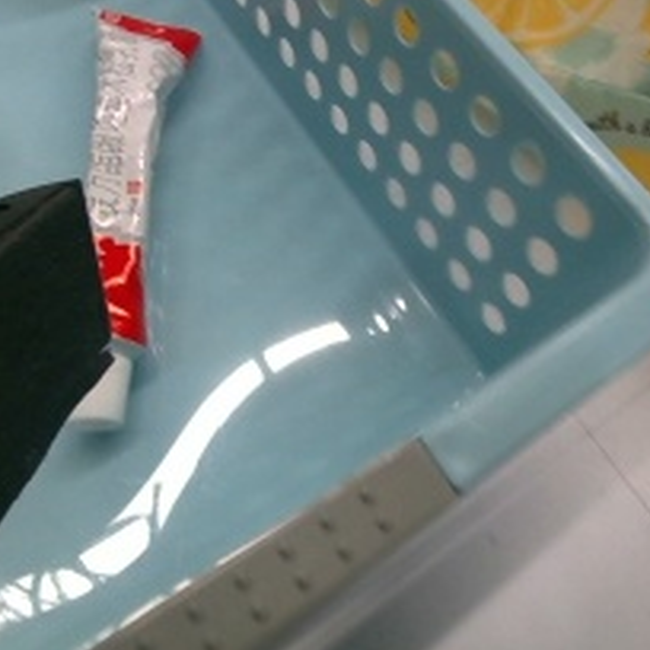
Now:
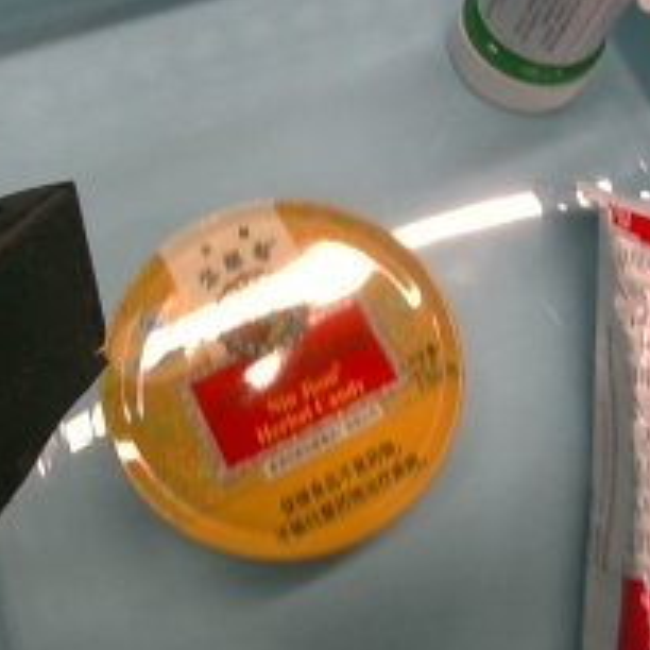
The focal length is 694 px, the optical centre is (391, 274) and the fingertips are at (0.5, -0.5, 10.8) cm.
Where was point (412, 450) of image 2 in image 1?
out of view
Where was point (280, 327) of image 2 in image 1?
out of view
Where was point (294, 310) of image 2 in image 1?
out of view
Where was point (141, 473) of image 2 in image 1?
out of view
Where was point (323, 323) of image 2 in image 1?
out of view
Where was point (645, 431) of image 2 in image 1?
[101, 137]
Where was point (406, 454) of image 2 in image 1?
out of view
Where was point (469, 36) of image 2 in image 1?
out of view
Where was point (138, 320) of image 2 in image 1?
out of view
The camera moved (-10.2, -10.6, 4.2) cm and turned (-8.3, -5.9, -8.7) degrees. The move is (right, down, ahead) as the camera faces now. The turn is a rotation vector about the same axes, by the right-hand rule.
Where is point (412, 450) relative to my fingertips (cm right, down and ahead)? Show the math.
In image 1: out of view, so can't triangulate
Depth by eye ~ 13.2 cm
Right of the camera = (x - centre x) * depth / focal length = (412 - 391) * 13.2 / 694 = 0.4 cm
Down from the camera = (y - centre y) * depth / focal length = (450 - 274) * 13.2 / 694 = 3.3 cm
From the fingertips = (right, down, depth) - fingertips = (0.4, 3.3, 13.2) - (0.5, -0.5, 10.8) = (-0.1, 3.8, 2.4) cm
If I closed now, would that point be between the fingertips? no
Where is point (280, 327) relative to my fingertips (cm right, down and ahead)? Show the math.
In image 1: out of view, so can't triangulate
Depth by eye ~ 13.6 cm
Right of the camera = (x - centre x) * depth / focal length = (280 - 391) * 13.6 / 694 = -2.2 cm
Down from the camera = (y - centre y) * depth / focal length = (327 - 274) * 13.6 / 694 = 1.0 cm
From the fingertips = (right, down, depth) - fingertips = (-2.2, 1.0, 13.6) - (0.5, -0.5, 10.8) = (-2.7, 1.5, 2.8) cm
If I closed now, would that point be between the fingertips? no
